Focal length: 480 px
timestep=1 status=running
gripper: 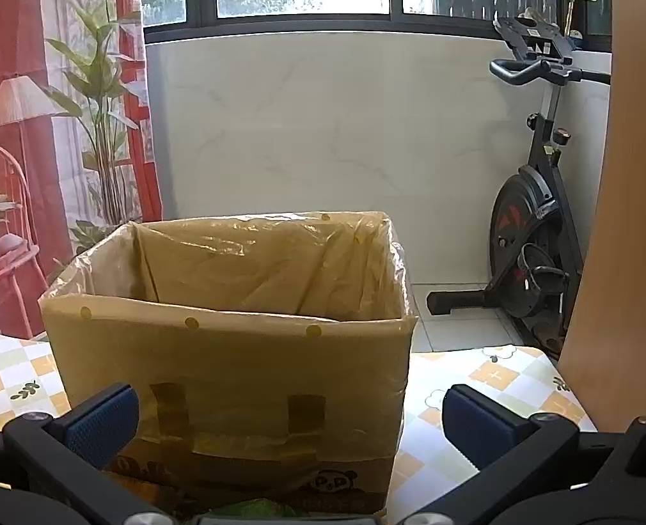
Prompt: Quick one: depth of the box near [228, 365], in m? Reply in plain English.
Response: Its depth is about 0.333 m.

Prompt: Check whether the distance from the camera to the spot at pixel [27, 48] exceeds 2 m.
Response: nope

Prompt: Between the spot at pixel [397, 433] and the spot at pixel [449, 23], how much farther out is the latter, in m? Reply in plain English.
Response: My estimate is 1.219 m.

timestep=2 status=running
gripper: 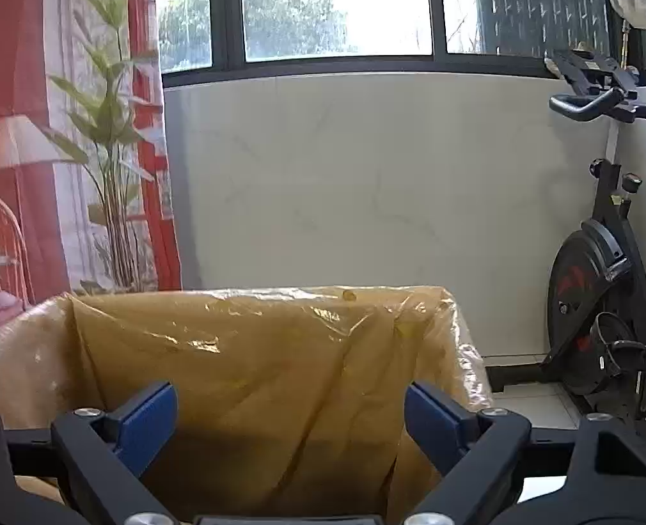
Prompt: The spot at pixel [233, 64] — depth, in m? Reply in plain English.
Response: Roughly 1.561 m.

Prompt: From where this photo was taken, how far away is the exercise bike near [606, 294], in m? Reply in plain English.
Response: It's roughly 1.053 m from the lens.

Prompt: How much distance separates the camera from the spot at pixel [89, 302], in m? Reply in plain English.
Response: Close to 0.329 m.

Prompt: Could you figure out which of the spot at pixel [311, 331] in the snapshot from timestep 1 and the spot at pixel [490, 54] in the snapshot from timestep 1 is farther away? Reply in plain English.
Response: The spot at pixel [490, 54] in the snapshot from timestep 1 is the farther one.

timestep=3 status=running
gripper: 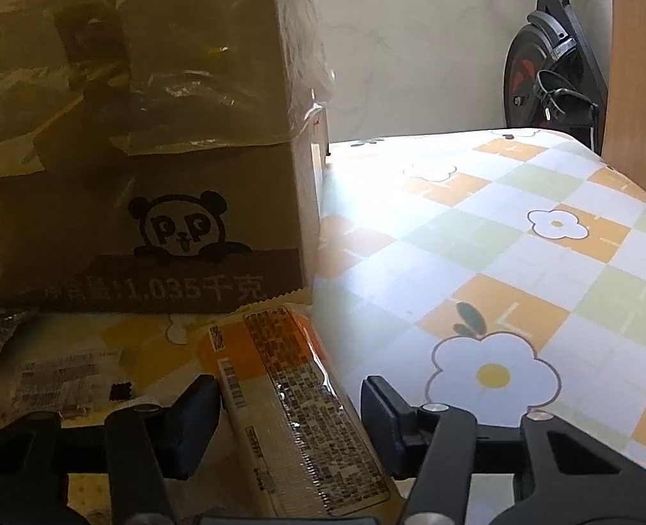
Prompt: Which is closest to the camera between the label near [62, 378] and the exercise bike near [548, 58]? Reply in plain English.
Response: It looks like the label is nearer.

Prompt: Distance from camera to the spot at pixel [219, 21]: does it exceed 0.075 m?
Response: yep

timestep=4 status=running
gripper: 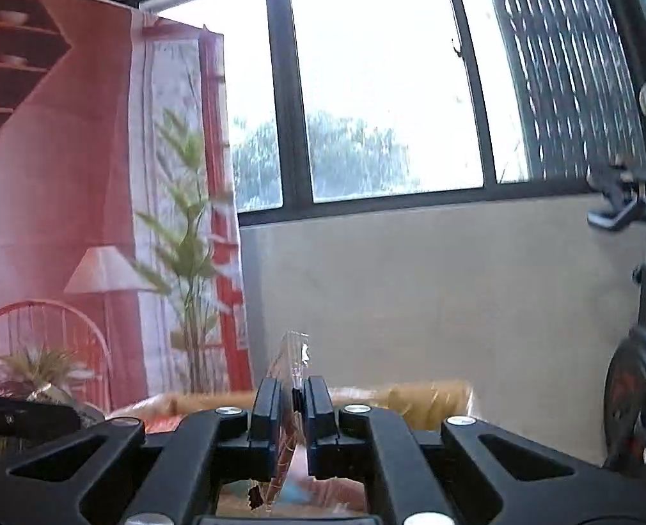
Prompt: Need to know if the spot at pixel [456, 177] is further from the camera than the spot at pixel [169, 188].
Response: yep

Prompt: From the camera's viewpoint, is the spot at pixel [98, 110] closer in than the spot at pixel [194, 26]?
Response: yep

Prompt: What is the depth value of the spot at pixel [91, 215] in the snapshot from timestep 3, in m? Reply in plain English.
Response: 0.192 m or so.

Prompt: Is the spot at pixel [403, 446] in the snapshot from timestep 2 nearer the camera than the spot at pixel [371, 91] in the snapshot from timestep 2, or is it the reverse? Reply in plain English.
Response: The closer one is the spot at pixel [403, 446] in the snapshot from timestep 2.

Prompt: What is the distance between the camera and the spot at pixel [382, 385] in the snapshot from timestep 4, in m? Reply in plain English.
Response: Its depth is about 1.613 m.

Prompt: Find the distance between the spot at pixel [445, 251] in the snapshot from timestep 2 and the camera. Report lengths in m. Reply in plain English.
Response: Somewhere near 1.537 m.

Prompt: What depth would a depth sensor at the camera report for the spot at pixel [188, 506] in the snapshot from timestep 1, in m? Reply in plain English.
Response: Depth: 0.387 m.

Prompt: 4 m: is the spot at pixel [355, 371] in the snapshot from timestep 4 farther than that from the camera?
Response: nope

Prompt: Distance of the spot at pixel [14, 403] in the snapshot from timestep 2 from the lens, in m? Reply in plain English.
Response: It's 0.257 m away.

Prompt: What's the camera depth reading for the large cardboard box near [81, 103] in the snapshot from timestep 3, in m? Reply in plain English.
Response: Its depth is about 0.167 m.

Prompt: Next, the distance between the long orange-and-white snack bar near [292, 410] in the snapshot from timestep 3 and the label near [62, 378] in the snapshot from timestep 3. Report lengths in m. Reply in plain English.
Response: approx 0.123 m

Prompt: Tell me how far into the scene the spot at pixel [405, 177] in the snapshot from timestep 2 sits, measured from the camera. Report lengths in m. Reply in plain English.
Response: 1.484 m or so.

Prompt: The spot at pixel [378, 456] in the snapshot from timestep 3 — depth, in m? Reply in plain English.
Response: 0.109 m.

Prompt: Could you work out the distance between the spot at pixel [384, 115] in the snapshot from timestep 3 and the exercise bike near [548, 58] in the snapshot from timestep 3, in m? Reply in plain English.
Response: Around 0.651 m, point to point.

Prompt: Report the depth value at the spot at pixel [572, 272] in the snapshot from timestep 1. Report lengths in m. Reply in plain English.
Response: Roughly 1.130 m.

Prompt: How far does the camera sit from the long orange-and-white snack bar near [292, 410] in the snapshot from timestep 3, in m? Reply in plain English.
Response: Maybe 0.138 m.

